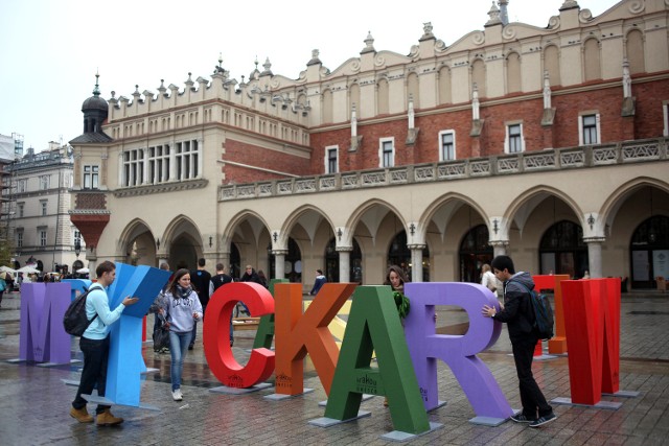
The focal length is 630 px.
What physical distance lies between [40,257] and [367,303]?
5919 cm

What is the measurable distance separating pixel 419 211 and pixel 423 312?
18459 millimetres

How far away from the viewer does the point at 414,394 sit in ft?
20.0

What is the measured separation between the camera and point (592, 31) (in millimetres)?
27234

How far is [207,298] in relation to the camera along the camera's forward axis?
41.1ft

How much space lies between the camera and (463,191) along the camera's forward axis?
24141 mm

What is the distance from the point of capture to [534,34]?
1112 inches

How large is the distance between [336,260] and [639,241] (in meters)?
14.3

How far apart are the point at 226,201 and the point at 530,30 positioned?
15987mm

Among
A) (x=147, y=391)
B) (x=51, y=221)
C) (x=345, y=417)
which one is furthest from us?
(x=51, y=221)

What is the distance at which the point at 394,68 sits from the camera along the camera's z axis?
31.8 meters

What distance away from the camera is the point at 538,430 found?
5938mm

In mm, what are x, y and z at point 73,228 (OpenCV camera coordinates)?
(-24119, 483, 58062)

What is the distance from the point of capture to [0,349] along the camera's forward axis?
1238 cm

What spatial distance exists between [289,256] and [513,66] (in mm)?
15061

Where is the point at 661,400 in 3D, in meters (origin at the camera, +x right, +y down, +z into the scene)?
(3.65, 1.98, 7.01)

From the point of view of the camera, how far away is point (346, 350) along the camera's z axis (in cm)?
655

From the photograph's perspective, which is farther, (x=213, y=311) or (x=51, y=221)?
(x=51, y=221)

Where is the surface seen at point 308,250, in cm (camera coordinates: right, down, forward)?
(-134, 142, 3288)

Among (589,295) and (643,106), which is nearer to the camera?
(589,295)

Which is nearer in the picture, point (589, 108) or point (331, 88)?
point (589, 108)

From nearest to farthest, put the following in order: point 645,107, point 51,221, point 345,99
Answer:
point 645,107 → point 345,99 → point 51,221

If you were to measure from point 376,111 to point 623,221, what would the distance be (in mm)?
13206
